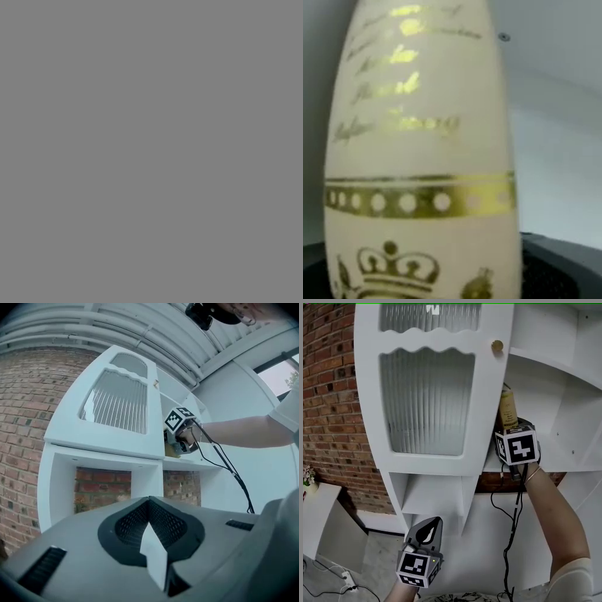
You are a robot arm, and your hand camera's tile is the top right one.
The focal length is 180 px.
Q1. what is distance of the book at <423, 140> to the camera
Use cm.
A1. About 5.8 centimeters.

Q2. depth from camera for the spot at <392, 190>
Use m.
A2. About 0.054 meters.

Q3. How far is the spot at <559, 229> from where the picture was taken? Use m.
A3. About 0.205 meters.

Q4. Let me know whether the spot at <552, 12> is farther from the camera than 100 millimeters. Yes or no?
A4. Yes.

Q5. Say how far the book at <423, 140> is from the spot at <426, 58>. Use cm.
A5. About 3.0 centimeters.

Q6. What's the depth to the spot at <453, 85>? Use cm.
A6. About 6.1 centimeters.

